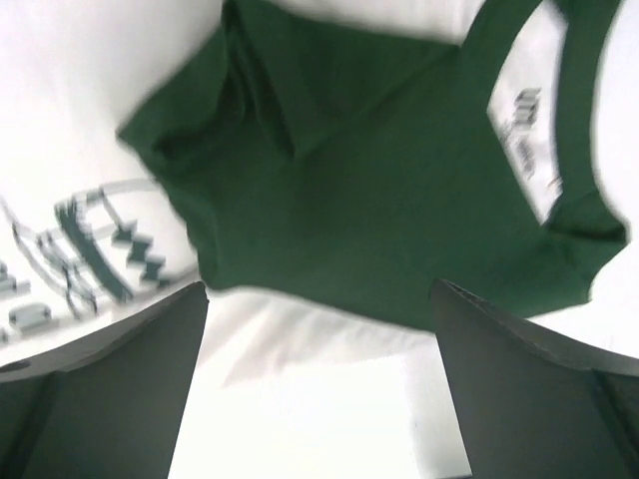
more distant: pixel 418,23 or pixel 372,252	pixel 372,252
camera depth of the green sleeve at 349,199 (centimetres)	24
camera range to pixel 570,303 (centimetres)	28
range to pixel 75,215 (centimetres)	25
depth to pixel 477,148 (centimetres)	23
